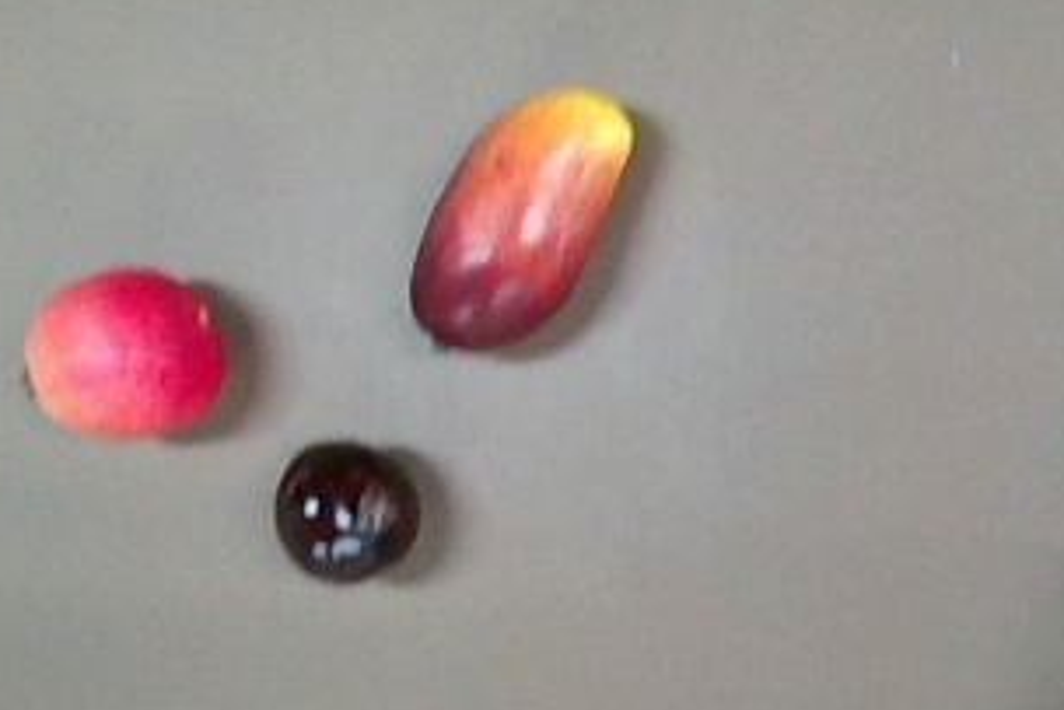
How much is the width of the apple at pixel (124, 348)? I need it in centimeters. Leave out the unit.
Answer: 8.0
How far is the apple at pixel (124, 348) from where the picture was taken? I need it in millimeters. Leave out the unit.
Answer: 563
